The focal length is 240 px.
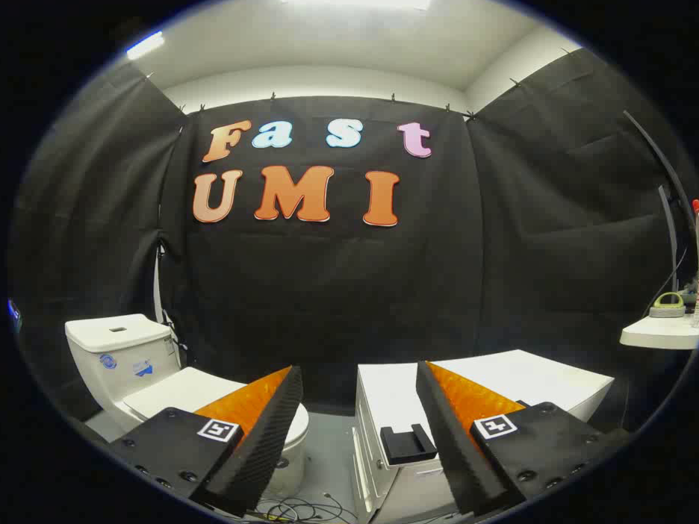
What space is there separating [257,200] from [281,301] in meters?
0.554

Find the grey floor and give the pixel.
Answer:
(328, 459)

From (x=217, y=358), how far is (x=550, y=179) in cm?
189.0

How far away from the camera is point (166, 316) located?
1123 mm

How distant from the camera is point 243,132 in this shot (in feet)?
3.505

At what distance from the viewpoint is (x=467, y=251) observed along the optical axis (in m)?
1.034

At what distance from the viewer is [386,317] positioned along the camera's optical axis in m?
1.030

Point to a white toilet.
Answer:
(122,358)

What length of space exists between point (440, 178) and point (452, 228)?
11.34 inches

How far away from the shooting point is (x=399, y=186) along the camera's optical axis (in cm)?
104.0

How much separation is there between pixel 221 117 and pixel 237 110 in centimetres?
12.0

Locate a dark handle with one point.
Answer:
[408, 443]

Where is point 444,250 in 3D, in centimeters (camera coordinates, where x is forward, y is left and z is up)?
(103.2, -43.0, 6.1)

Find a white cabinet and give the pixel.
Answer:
(511, 384)

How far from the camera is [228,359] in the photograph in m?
1.076

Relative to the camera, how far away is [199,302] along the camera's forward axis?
42.02 inches

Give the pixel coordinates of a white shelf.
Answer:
[664, 331]

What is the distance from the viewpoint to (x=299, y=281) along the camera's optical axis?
1.034 metres

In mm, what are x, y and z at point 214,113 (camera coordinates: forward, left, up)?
(1079, 904, 1115)
